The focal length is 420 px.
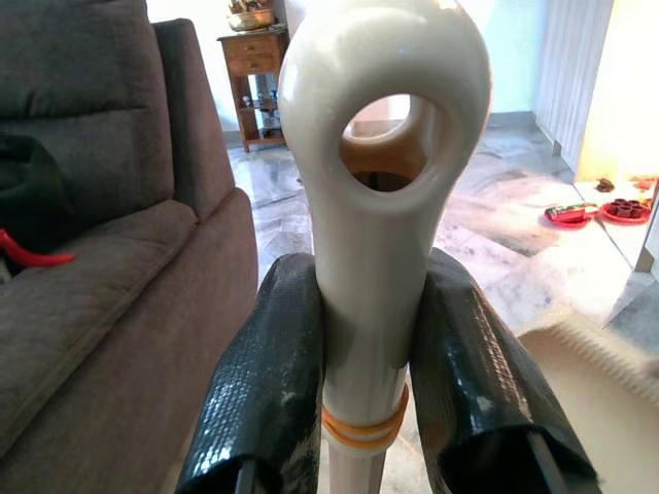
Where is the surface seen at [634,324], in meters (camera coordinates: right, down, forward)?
(0.798, 0.212, 1.104)

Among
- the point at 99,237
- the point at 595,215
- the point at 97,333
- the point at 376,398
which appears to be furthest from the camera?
the point at 595,215

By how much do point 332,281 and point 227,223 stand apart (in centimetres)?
90.7

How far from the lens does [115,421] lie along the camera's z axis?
0.590 metres

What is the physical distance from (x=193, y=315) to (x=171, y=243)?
14.8cm

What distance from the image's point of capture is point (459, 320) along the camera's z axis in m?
0.069

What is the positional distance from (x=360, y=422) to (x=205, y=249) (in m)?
0.812

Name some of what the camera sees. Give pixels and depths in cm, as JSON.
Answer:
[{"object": "cream broom handle", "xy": [381, 197], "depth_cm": 6.3}]

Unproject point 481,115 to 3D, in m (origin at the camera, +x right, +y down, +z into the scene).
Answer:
(0.022, -0.019, 0.063)

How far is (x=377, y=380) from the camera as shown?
90mm

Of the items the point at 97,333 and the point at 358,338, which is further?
the point at 97,333

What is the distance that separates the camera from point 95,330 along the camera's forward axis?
558 millimetres

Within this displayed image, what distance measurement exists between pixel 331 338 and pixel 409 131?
4.2 cm

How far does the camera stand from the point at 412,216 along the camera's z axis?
0.064m

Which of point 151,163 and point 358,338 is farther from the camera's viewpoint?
point 151,163

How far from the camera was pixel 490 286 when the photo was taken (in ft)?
4.279

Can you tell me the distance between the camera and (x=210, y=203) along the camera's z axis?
2.999 ft

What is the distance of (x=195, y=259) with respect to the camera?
32.98 inches
